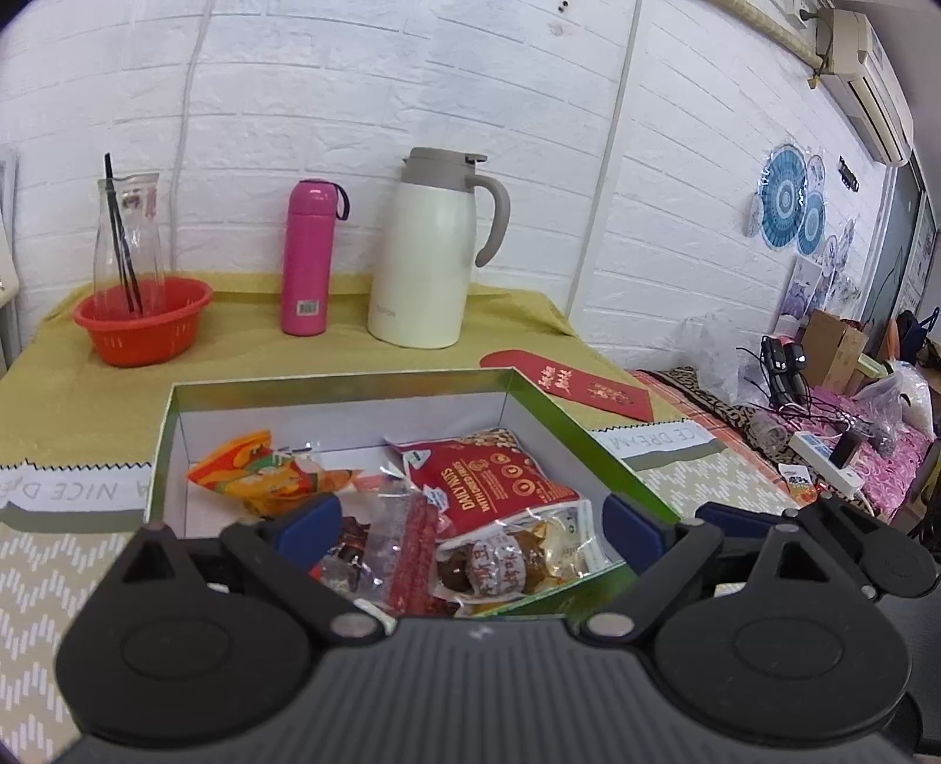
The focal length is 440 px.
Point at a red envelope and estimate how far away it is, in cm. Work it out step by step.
Location: (571, 385)
Edges: (485, 356), (652, 410)
Size in the image = √((652 − 485)² + (410 − 356)²) = 176 px
Physical size ≈ 22.9 cm
Distance = focal length × physical size / size in the image = 440 × 22.9 / 176 = 57.2 cm
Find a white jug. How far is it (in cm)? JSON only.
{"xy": [424, 253], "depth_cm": 51.7}
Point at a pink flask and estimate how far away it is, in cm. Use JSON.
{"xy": [306, 259], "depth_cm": 49.0}
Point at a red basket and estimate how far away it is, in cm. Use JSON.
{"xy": [144, 321], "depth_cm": 33.6}
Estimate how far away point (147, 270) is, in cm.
36.8
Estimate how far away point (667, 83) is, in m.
0.634
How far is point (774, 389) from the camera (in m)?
0.909
